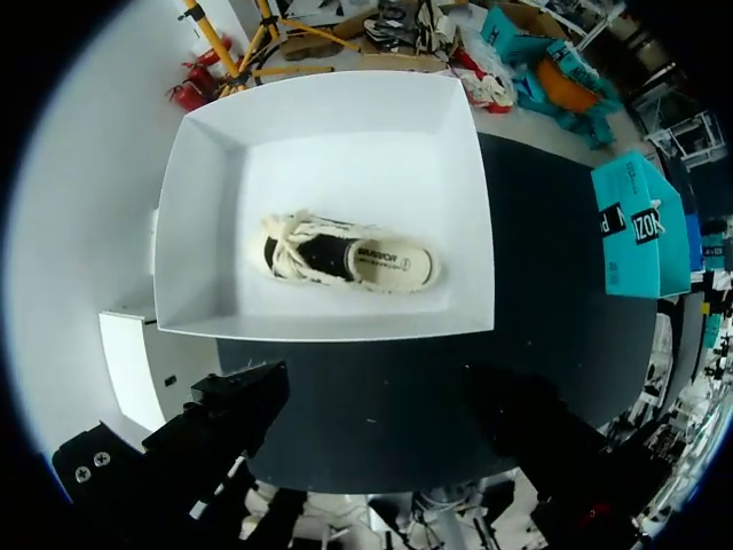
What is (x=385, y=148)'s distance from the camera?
341 mm

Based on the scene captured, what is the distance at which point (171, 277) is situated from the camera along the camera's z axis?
232 mm

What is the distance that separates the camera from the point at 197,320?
11.08 inches

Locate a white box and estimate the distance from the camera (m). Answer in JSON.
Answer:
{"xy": [196, 218], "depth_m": 0.281}

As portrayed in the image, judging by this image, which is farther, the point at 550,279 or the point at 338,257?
the point at 550,279

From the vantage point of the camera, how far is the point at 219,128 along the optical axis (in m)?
0.266

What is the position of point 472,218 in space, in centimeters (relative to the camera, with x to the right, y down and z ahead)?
(10.8, -6.9, 24.2)

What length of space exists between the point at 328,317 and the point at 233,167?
1.017 feet

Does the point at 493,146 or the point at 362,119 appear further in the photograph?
the point at 493,146

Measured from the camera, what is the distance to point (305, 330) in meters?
0.244

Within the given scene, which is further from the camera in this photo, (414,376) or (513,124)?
(513,124)

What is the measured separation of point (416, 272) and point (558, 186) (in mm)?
357

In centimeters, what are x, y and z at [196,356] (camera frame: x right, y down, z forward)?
(-58.4, 24.9, 61.4)

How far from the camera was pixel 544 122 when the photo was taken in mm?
1075

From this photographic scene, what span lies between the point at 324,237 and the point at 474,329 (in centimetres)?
18.8

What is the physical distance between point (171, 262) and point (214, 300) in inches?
4.45

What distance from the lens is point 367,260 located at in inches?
12.50

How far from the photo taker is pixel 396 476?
34.8 cm
